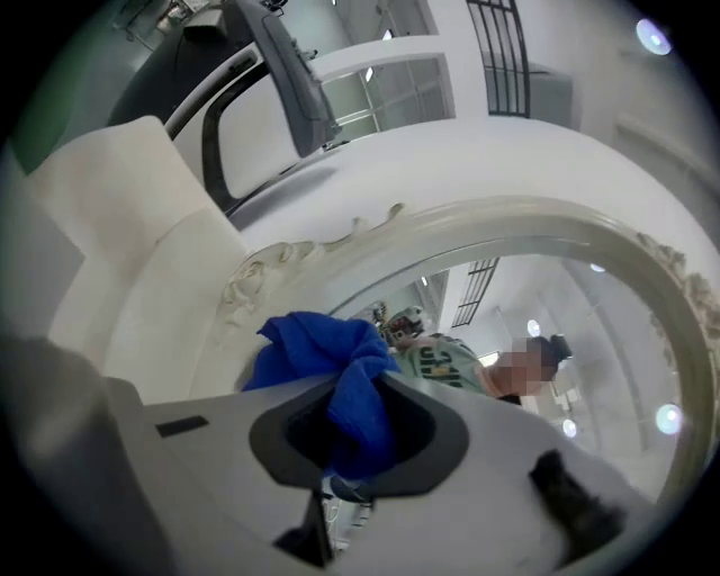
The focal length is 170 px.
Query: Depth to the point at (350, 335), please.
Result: Somewhere near 107 millimetres.
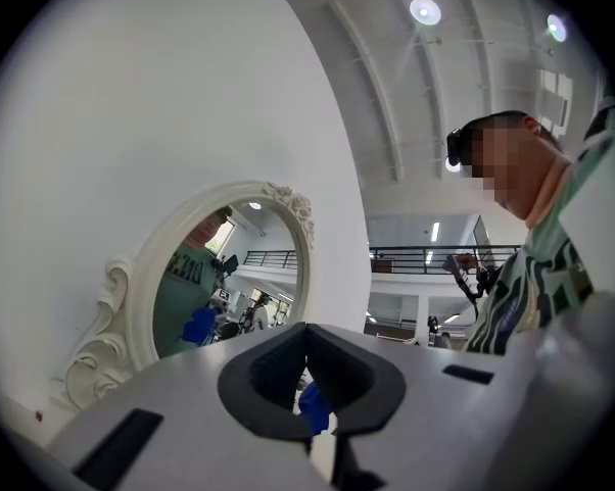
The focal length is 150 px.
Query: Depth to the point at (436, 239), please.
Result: Somewhere near 5290 millimetres.
